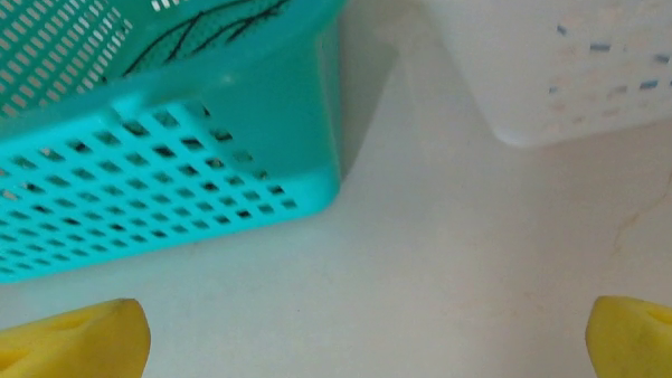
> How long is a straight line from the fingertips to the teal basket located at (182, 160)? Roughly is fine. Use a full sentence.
Measured from the fingertips, the teal basket located at (182, 160) is 9 cm away.
